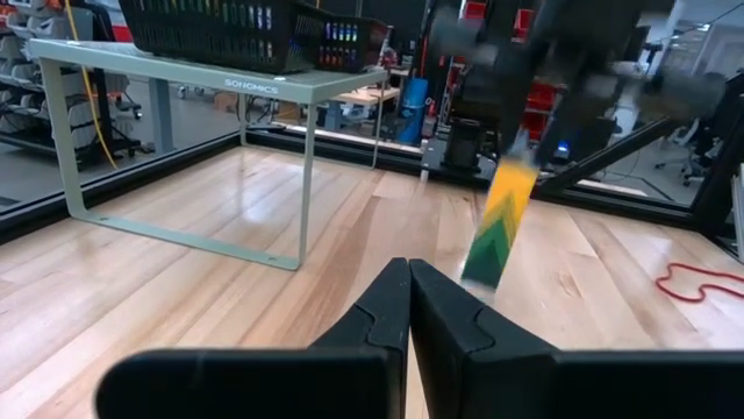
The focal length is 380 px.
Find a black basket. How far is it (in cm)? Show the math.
Pixel: (257, 35)
Endpoints: (133, 36), (321, 36)
Size in the image = 321 - 133 = 188 px
Real size ≈ 15.5 cm
Depth = focal length · real size / size in the image = 380 · 15.5 / 188 = 31.3 cm
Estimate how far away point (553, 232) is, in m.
0.476
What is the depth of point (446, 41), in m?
0.261
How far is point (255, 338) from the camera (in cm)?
24.7
